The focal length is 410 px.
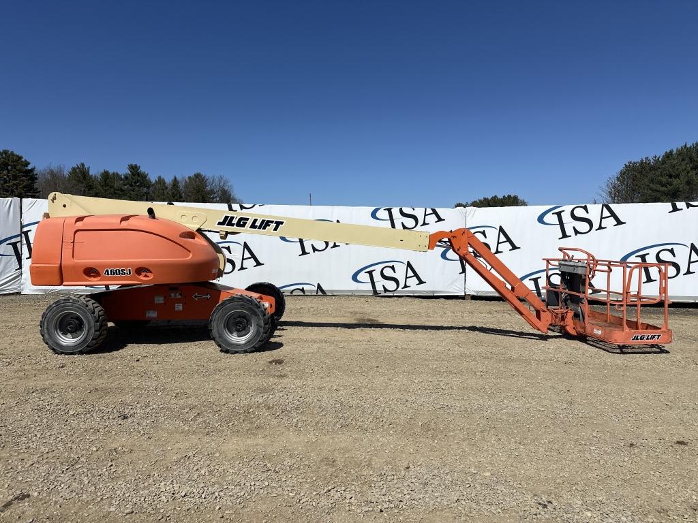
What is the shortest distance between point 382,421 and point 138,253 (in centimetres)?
436

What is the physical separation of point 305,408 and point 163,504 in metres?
1.76

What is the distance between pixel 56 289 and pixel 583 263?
1356cm

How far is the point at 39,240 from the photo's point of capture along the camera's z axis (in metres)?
6.02

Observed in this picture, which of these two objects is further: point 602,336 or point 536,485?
point 602,336

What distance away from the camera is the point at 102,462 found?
10.9ft

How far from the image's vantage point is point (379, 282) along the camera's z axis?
1230cm

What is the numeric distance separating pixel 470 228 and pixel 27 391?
10.9m

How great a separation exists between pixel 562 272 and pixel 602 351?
156 centimetres

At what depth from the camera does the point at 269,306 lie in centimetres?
688

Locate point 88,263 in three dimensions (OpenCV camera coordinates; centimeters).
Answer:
(-386, 4, 602)

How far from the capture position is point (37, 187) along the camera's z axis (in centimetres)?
4834

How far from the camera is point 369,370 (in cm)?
561

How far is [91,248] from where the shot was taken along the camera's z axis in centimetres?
605

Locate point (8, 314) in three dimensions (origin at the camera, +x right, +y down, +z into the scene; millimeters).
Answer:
(-7529, 1168, 8969)

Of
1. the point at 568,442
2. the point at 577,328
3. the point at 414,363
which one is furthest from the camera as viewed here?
the point at 577,328

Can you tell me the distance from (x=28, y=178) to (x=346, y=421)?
2060 inches

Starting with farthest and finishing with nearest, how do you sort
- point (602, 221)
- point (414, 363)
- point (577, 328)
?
point (602, 221) → point (577, 328) → point (414, 363)

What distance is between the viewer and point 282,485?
3.06 metres

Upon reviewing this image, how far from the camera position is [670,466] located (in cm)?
337

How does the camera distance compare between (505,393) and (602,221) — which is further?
(602,221)

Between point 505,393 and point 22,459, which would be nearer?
point 22,459

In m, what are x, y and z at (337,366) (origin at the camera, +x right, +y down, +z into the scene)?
(-0.16, 1.49, 5.74)
